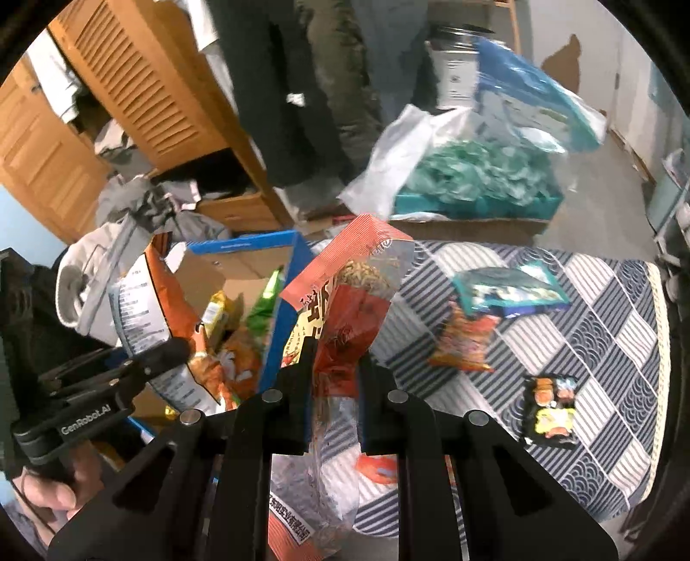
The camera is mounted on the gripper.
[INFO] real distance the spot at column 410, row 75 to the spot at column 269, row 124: 299 millimeters
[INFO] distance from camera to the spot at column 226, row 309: 383 millimeters
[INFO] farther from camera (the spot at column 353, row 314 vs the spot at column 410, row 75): the spot at column 410, row 75
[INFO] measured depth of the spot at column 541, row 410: 209 millimeters
